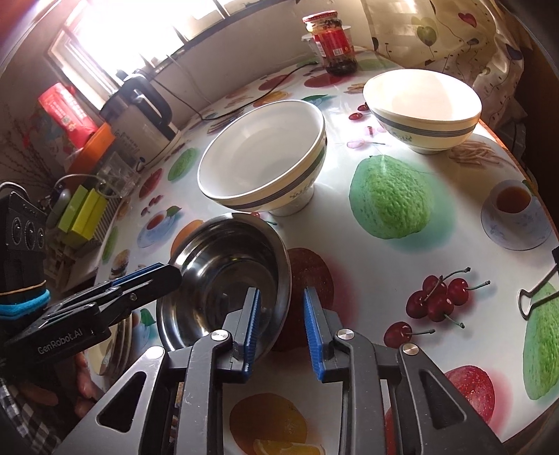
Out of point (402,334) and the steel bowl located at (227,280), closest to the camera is point (402,334).
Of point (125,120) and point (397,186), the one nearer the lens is point (397,186).
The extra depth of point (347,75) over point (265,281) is 13.6 cm.
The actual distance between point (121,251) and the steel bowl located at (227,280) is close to 31.4 cm.
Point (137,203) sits 41.2 cm from the camera.
